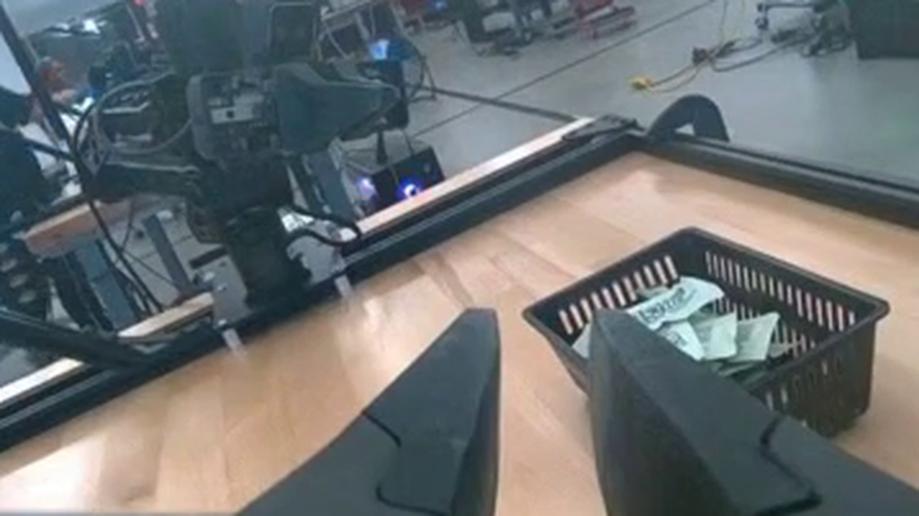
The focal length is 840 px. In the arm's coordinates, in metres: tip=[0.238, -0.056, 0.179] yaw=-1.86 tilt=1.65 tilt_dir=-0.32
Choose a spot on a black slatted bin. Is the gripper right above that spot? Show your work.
Black slatted bin: at (812, 386)
Going straight down, the gripper lands: below the image
Error right in the image: about 0.080 m
Error up in the image: about 0.209 m
Image right, in the arm's axes = (cos(yaw), sin(yaw)) = (cos(-1.86), sin(-1.86)) = (-0.285, -0.958)
Image up, in the arm's axes = (-sin(yaw), cos(yaw)) = (0.958, -0.285)
Move = error right * image right + error up * image up = 0.080 * (-0.285, -0.958) + 0.209 * (0.958, -0.285) = (0.177, -0.136) m
Target = tip + move = (0.238, -0.056) + (0.177, -0.136) = (0.415, -0.192) m
Distance to move = sqrt(0.177^2 + (-0.136)^2) = 0.223 m
Lined up (within 0.02 m)? 0.223 >= 0.02, so no
